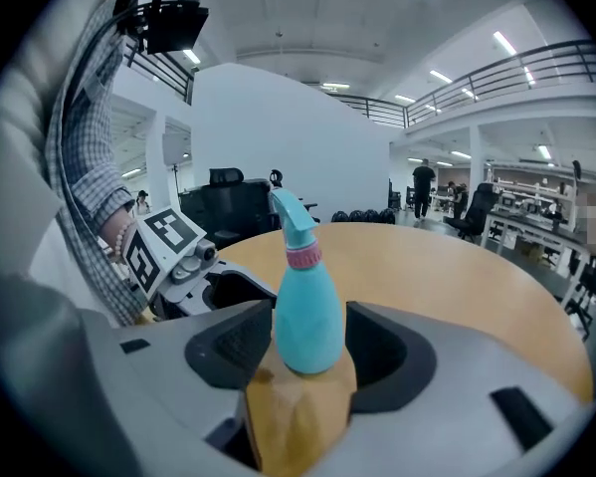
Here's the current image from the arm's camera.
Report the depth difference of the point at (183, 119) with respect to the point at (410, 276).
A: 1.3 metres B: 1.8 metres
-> B
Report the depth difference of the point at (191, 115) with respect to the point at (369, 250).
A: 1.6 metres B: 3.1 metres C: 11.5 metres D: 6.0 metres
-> A
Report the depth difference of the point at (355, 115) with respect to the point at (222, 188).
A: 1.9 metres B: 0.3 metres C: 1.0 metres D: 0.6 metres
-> C
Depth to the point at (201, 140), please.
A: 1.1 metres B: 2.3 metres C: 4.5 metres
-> B
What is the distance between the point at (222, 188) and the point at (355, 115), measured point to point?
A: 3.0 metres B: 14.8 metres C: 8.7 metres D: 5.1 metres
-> A
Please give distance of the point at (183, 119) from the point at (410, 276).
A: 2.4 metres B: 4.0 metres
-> B
